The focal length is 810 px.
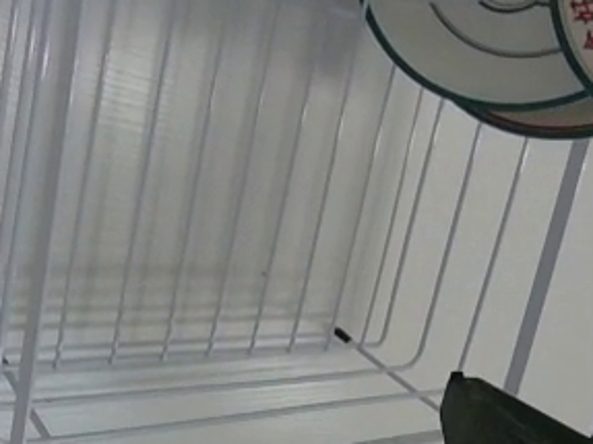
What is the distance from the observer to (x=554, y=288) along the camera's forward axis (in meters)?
0.697

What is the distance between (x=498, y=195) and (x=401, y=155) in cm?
11.6

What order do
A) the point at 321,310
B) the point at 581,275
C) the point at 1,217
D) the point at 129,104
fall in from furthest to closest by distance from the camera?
the point at 581,275 → the point at 321,310 → the point at 129,104 → the point at 1,217

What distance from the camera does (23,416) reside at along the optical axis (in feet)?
0.894

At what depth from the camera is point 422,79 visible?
17.07 inches

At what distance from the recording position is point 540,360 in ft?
2.335

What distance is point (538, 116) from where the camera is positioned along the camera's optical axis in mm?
418

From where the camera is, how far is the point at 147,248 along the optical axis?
0.419 metres

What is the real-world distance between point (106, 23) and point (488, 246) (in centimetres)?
35.3

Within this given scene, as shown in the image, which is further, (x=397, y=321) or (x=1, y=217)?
(x=397, y=321)

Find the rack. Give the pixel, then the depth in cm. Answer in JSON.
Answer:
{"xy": [186, 331], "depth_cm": 44.9}

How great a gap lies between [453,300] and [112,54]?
332 millimetres

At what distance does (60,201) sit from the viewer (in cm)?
38.0

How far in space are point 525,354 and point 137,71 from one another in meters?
0.282

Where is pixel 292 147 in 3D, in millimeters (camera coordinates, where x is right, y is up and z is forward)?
(-3, 42, 468)

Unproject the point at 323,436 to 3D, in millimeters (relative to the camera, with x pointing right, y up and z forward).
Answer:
(18, -147, 546)

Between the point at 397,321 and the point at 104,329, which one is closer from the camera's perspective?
the point at 104,329

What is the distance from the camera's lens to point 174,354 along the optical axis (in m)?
0.445
